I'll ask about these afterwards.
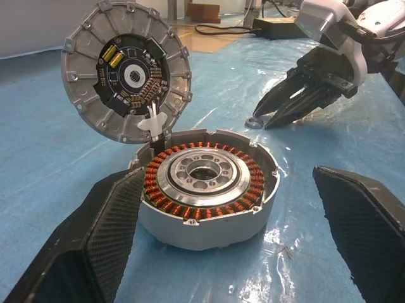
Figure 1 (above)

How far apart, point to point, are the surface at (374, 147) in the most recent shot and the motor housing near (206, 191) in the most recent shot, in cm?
It's about 22 centimeters.

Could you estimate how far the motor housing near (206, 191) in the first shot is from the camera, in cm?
Roughly 15 centimeters.

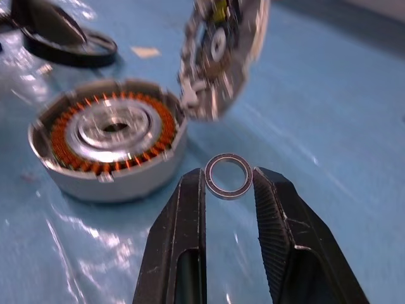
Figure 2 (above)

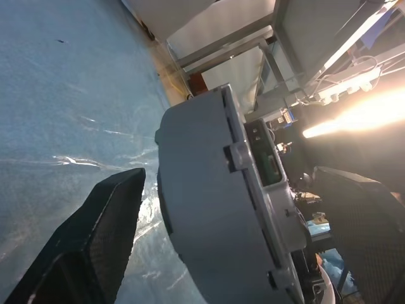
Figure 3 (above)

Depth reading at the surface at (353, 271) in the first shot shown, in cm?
It's roughly 8 centimeters from the lens.

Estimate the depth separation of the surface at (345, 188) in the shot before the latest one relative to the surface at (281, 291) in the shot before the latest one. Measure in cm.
Close to 12 centimeters.

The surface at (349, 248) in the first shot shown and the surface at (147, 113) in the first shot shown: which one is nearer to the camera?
the surface at (349, 248) in the first shot shown

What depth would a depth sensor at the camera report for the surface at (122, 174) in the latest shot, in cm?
Around 9 centimeters.

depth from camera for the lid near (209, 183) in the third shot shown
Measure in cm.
The depth is 8 centimeters.

